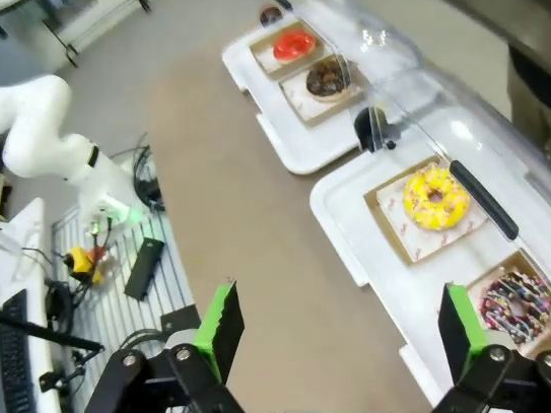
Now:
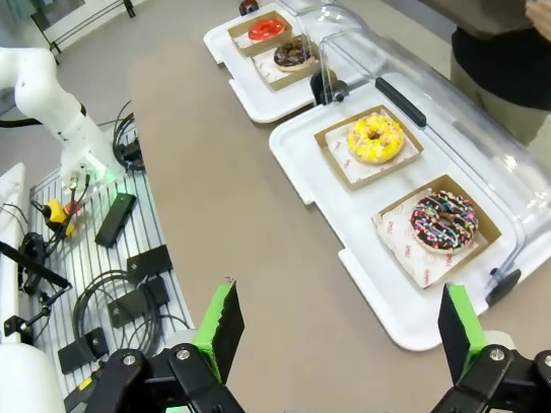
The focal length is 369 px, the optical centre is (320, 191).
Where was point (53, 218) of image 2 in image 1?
[76, 269]
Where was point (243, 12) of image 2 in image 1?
[264, 22]
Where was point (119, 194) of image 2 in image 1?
[145, 238]
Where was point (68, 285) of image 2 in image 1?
[99, 347]
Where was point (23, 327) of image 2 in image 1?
[59, 384]
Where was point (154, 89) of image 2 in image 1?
[172, 122]
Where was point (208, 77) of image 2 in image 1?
[231, 106]
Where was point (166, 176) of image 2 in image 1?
[194, 238]
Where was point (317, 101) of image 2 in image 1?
[362, 146]
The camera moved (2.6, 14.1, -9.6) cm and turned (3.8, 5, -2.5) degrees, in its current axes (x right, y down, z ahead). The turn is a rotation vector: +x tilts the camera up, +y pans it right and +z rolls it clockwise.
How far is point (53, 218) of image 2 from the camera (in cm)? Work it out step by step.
Match in image 1: (76, 269)
Lens distortion: too large to triangulate
Depth ≈ 77.6 cm
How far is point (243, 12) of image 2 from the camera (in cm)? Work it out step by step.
Match in image 1: (264, 22)
Lens distortion: too large to triangulate
Depth ≈ 92.9 cm
